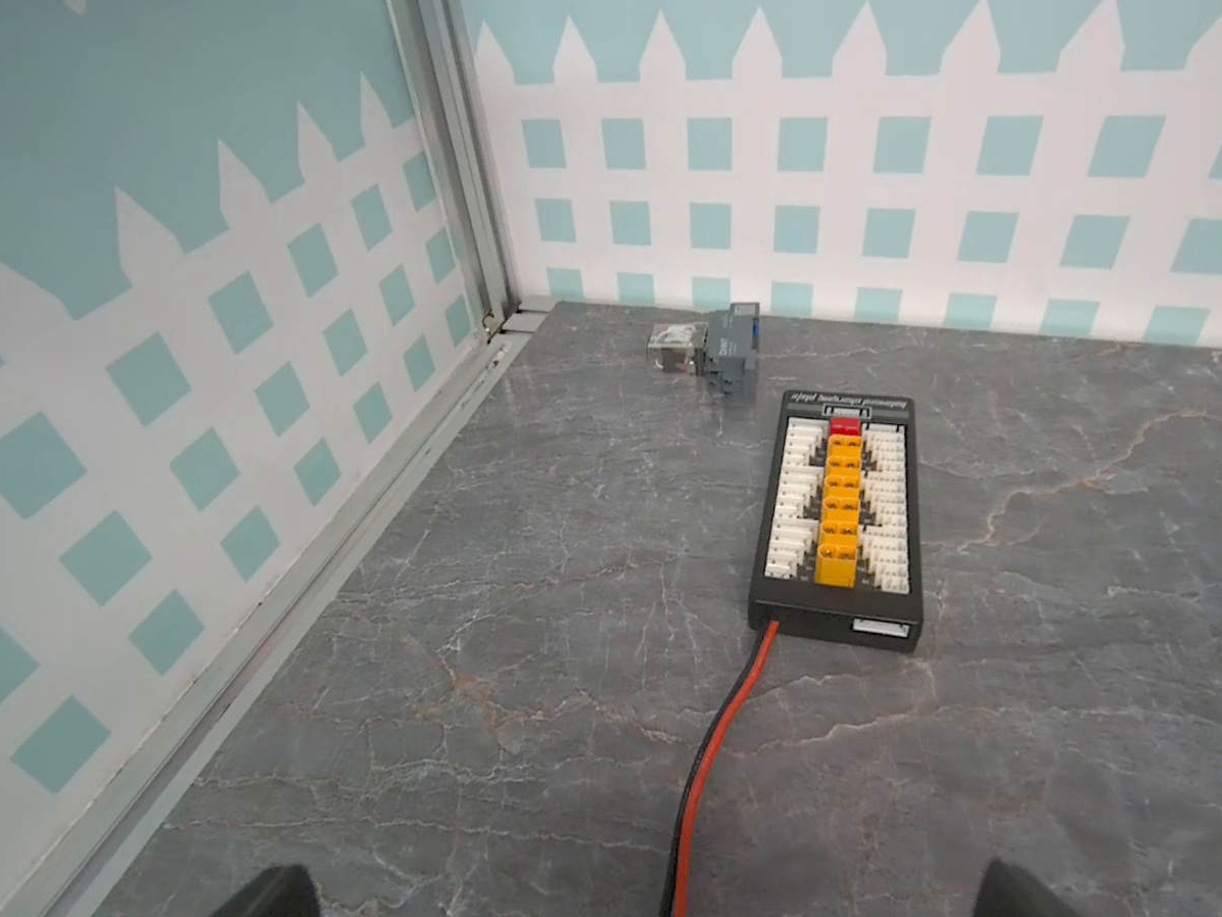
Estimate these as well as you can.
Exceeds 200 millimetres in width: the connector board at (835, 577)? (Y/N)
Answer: N.
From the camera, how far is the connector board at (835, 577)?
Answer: About 11 inches from the camera.
